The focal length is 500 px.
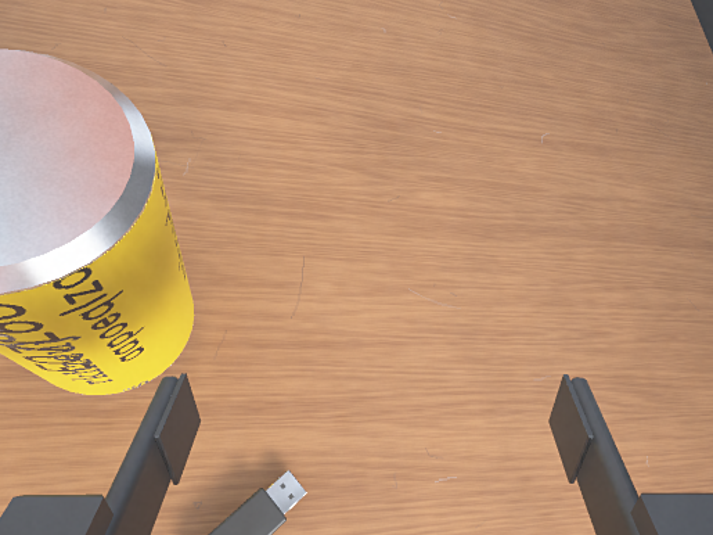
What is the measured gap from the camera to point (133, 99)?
10.73 inches

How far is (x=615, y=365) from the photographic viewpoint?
0.267 metres

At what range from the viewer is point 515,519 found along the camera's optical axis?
8.78 inches

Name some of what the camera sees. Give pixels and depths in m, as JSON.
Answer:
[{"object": "can", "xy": [36, 216], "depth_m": 0.112}, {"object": "plug", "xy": [244, 530], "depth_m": 0.192}]

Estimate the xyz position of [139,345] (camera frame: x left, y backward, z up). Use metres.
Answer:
(0.073, -0.173, -0.027)

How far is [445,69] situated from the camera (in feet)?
1.089

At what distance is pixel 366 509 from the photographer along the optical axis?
0.698ft

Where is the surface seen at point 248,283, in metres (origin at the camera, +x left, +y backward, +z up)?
(0.051, -0.244, -0.008)

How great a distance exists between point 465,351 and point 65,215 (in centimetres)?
19.1

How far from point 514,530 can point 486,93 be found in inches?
10.31

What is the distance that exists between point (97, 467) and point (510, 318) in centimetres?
20.2

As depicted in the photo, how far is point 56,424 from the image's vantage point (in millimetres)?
204

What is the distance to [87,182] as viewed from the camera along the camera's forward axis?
0.117m

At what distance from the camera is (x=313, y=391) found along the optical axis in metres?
0.229
